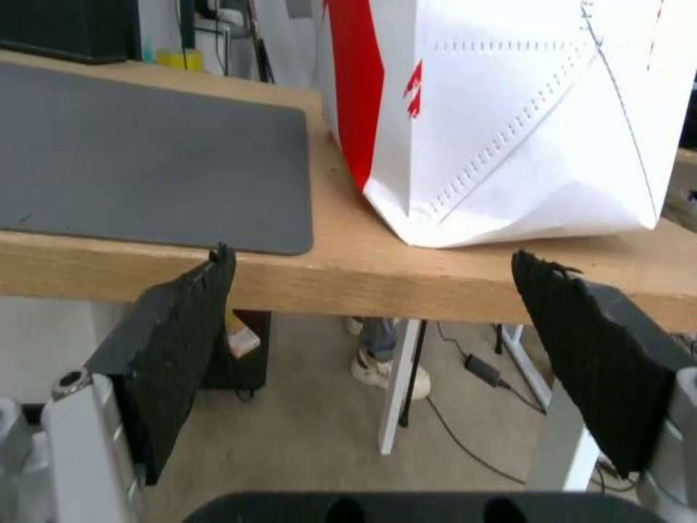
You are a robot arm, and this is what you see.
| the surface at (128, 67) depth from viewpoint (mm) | 620 |
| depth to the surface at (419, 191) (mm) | 210 |
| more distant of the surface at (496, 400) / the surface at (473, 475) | surface at (496, 400) |
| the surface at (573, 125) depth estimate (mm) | 207 |
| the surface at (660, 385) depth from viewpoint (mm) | 76 |
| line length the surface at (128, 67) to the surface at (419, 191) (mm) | 637 |
